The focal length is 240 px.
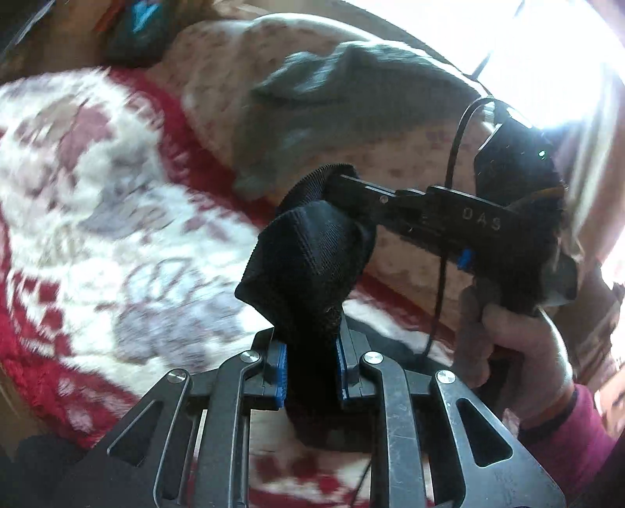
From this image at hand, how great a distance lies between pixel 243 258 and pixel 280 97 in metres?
0.355

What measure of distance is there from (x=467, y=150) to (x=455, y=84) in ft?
0.595

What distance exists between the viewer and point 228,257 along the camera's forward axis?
0.288m

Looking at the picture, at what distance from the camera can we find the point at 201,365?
0.167 meters

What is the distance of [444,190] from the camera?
99mm

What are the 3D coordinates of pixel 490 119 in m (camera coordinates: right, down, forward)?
(0.526, -0.398, 0.465)

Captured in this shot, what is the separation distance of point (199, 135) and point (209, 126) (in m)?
0.037

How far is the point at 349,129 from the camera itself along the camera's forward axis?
448 mm

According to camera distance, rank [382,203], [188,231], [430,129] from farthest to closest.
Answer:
[430,129]
[188,231]
[382,203]

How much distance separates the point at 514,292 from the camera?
0.327ft

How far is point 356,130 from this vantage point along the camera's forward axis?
45.4cm

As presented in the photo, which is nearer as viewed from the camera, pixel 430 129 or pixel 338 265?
pixel 338 265

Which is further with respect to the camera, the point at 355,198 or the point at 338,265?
the point at 355,198

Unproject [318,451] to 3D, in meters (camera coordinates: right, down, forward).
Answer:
(0.008, 0.171, 0.161)

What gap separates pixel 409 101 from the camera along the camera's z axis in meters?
0.442

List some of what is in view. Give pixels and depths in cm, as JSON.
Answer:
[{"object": "black ribbed pants", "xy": [309, 258], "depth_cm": 9.1}, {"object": "grey knitted garment", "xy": [336, 102], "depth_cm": 43.1}]

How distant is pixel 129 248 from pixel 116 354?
12.2 cm

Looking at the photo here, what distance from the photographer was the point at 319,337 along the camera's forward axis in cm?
9.3
